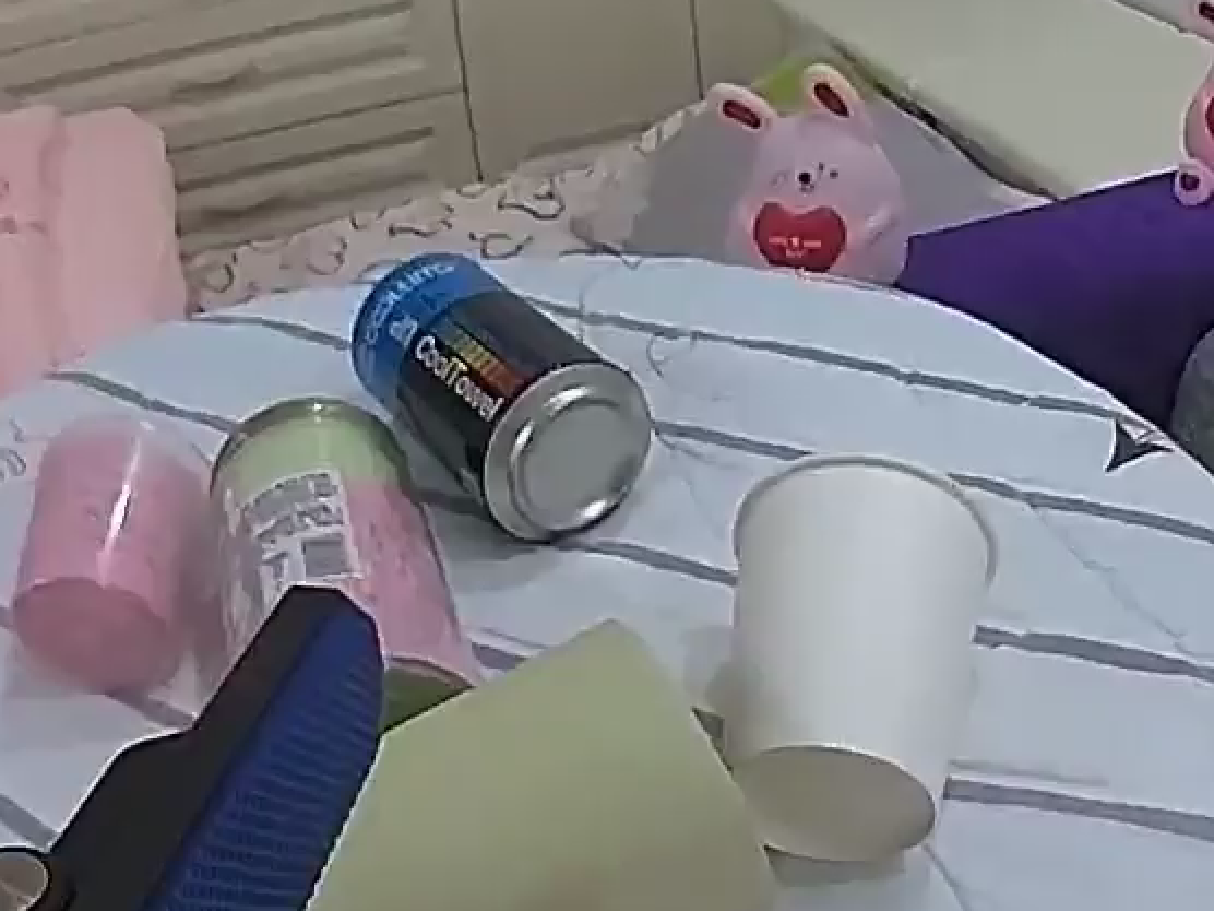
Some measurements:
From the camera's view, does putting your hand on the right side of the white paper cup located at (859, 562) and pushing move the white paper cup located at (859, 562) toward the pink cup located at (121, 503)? Yes
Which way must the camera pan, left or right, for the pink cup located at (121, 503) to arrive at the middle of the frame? Left
